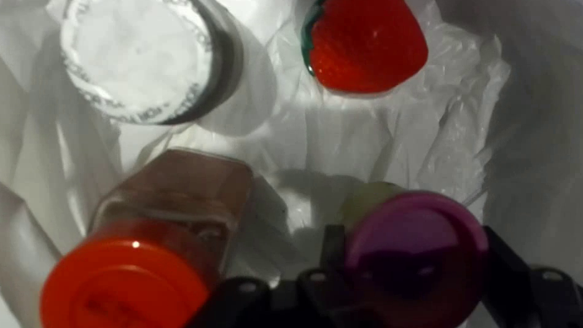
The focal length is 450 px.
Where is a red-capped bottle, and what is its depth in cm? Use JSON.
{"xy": [137, 277], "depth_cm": 11.0}
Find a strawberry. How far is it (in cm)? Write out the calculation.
Pixel: (363, 34)
Edge pixels: (306, 68), (408, 7)
Size in the image = √((408 − 306)² + (68 − 7)²) = 119 px
Real size ≈ 4.5 cm
Depth = focal length × real size ÷ size in the image = 450 × 4.5 ÷ 119 = 17.0 cm
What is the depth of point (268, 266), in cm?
22.7
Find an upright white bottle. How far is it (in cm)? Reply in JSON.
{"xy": [140, 52], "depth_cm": 11.7}
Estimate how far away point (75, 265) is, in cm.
10.9
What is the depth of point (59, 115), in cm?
16.5
